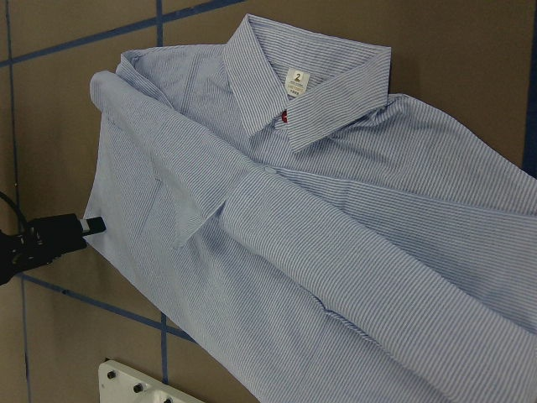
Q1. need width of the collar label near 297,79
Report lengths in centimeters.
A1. About 2.2 centimeters across.

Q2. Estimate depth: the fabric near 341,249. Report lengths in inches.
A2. 13.0 inches or so.

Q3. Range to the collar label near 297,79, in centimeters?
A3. 37.4 centimeters, roughly.

